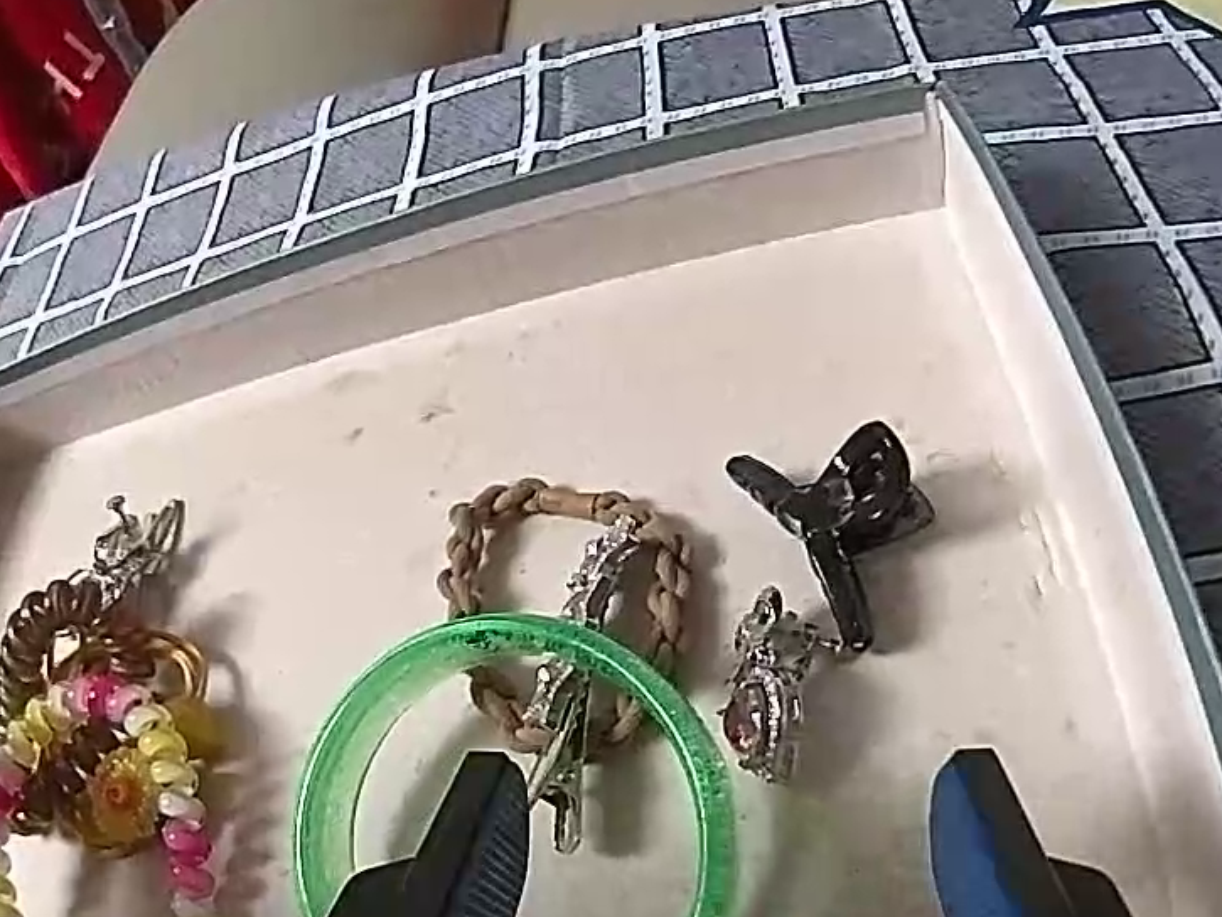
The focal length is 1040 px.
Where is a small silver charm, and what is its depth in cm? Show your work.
Position in the image: (774, 649)
Edge pixels: (743, 765), (792, 616)
Size in the image = sqrt((792 - 743)^2 + (765 - 616)^2) = 157 px
Real size: about 2.7 cm
Depth = focal length * real size / size in the image = 1040 * 2.7 / 157 = 17.9 cm
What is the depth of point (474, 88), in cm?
31.1
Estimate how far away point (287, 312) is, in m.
0.237
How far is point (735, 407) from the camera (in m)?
0.214
